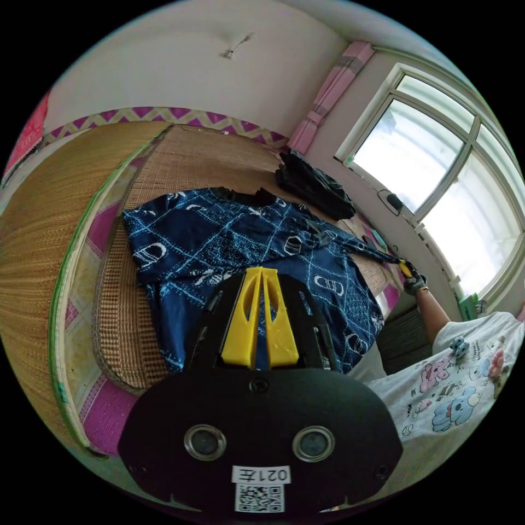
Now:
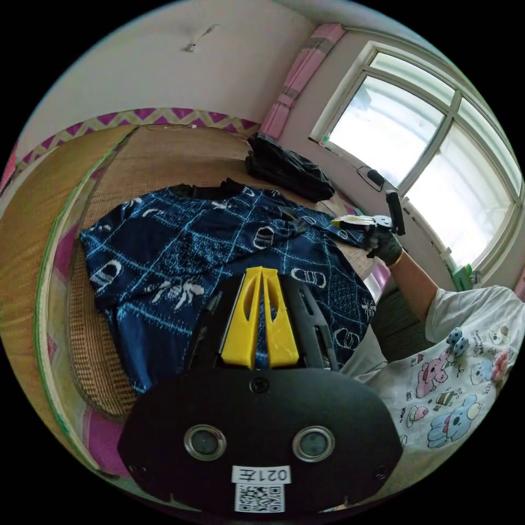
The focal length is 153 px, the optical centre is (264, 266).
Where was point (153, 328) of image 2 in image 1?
[195, 307]
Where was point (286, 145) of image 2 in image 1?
[312, 162]
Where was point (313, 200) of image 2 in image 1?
[334, 218]
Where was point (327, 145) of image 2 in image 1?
[350, 165]
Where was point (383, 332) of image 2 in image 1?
[386, 354]
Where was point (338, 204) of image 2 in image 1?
[357, 225]
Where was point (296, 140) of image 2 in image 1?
[321, 157]
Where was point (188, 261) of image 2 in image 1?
[229, 255]
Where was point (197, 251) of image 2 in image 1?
[237, 248]
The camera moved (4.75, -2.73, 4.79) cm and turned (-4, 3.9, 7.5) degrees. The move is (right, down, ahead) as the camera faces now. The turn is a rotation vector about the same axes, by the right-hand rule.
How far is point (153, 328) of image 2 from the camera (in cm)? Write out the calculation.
In image 1: (195, 307)
Lens distortion: too large to triangulate
Estimated depth: about 19.7 cm
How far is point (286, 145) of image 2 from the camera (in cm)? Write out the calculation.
In image 1: (312, 162)
Lens distortion: too large to triangulate
Estimated depth: about 170.1 cm
